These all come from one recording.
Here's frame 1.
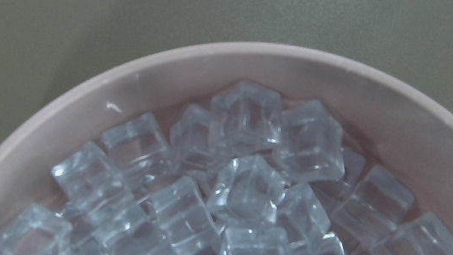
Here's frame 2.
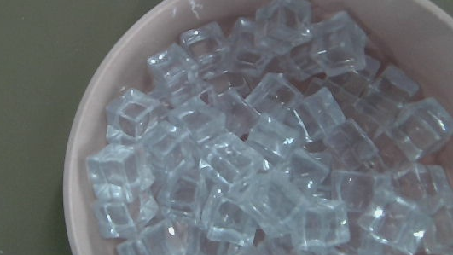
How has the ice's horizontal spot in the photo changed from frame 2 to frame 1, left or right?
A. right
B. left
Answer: A
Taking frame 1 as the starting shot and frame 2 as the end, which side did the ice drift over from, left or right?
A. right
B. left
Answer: A
